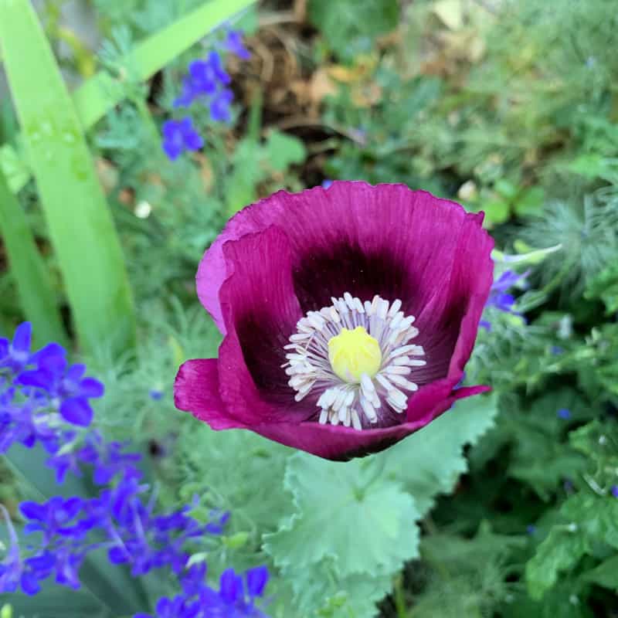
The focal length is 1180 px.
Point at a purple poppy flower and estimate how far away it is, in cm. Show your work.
Position in the image: (339, 317)
Opposite edges: (179, 408), (485, 234)
Span in pixels = √((485 − 179)² + (408 − 234)²) = 352 px
Real span ≈ 10.4 cm
Depth = focal length × real span ÷ span in pixels = 1180 × 10.4 ÷ 352 = 34.9 cm
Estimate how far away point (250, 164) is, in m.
0.573
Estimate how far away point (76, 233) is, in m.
0.468
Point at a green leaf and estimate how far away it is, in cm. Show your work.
Position in the image: (344, 517)
Opposite edges: (295, 508), (417, 531)
Span in pixels = √((417 − 295)² + (531 − 508)²) = 124 px
Real span ≈ 4.1 cm
Depth = focal length × real span ÷ span in pixels = 1180 × 4.1 ÷ 124 = 39.0 cm
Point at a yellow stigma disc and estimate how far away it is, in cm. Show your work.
Position in the image: (354, 354)
Opposite edges: (332, 337), (377, 372)
Span in pixels = √((377 − 332)² + (372 − 337)²) = 57 px
Real span ≈ 1.7 cm
Depth = focal length × real span ÷ span in pixels = 1180 × 1.7 ÷ 57 = 35.2 cm
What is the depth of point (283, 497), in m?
0.451
